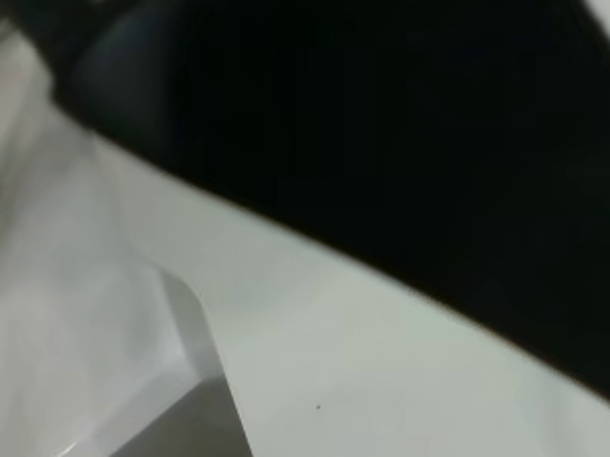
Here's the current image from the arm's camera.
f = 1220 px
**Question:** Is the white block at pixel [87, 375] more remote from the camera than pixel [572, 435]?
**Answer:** Yes

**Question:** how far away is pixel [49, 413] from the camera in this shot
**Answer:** 105.1 cm

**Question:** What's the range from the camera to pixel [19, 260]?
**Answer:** 114.0 cm

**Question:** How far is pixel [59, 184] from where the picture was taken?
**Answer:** 113.5 cm

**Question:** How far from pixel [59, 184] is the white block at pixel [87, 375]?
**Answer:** 19.6 cm

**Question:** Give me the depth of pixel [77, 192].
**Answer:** 111.4 cm

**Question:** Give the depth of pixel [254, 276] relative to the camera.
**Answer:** 45.8 cm

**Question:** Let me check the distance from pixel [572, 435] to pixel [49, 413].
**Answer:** 76.6 cm

